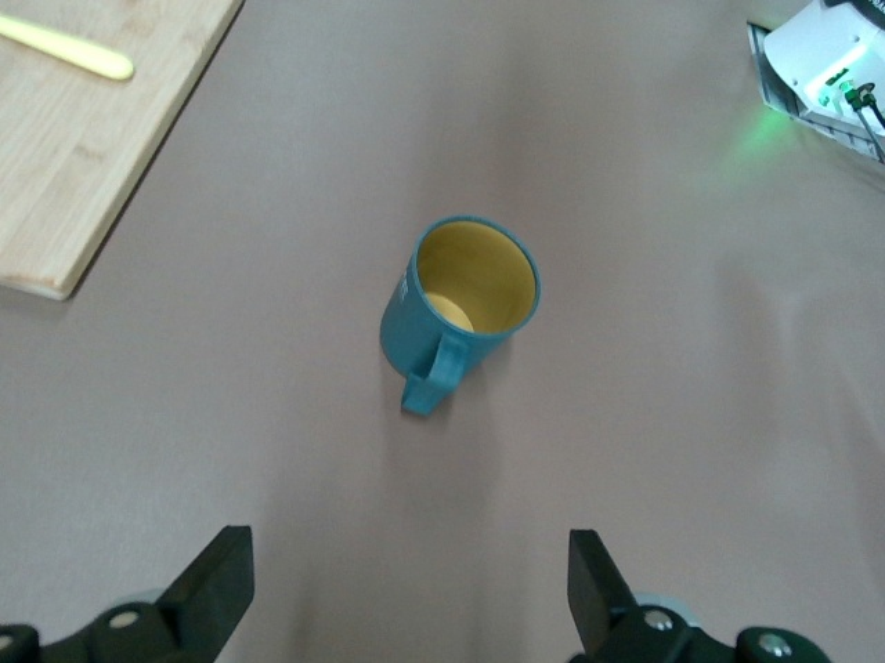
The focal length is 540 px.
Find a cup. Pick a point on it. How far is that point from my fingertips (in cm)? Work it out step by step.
Where the fingertips would meet: at (413, 539), depth ≈ 16.4 cm
Cup: at (468, 290), depth ≈ 37.3 cm
Forward = object depth - fingertip depth = 37.3 - 16.4 = 20.9 cm
Right of the fingertips ≈ 2.5 cm
Down from the fingertips ≈ -9.5 cm
Total distance = √(forward² + right² + down²) = √(20.9² + 2.5² + (-9.5)²) = 23.1 cm
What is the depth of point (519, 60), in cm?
58.2
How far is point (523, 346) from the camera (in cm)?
42.1
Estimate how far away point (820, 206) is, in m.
0.667
